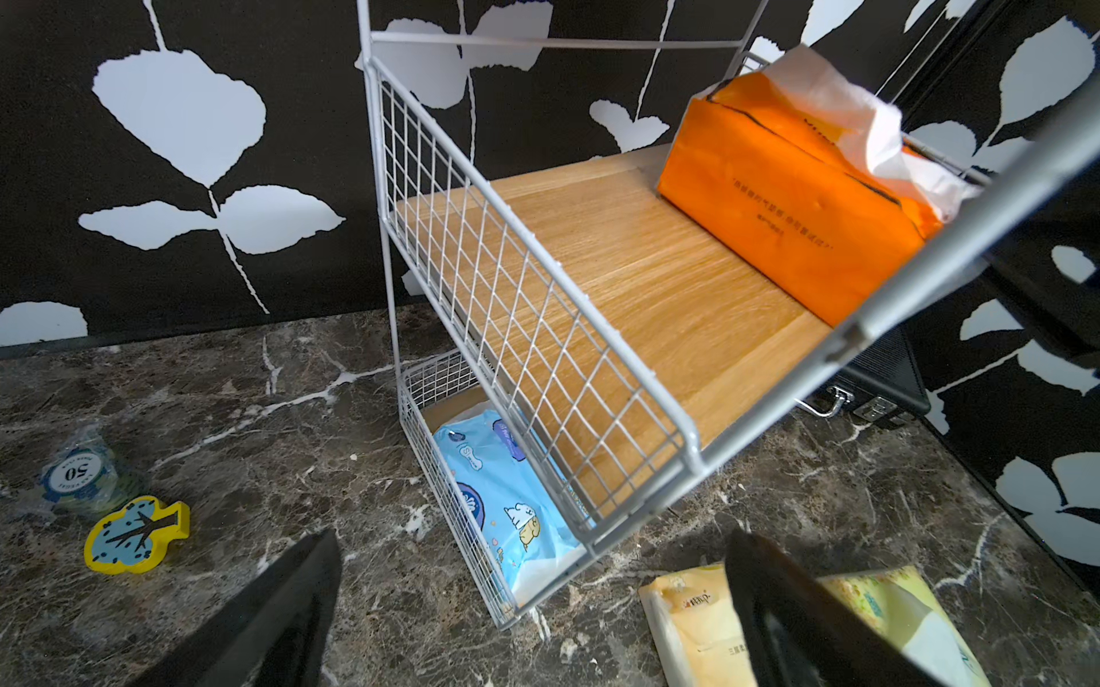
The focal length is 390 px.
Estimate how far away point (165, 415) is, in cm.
35.1
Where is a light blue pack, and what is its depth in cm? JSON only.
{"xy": [506, 494], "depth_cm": 31.5}
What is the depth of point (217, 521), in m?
0.314
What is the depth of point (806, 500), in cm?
44.9
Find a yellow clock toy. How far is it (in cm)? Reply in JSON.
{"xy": [136, 536], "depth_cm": 28.5}
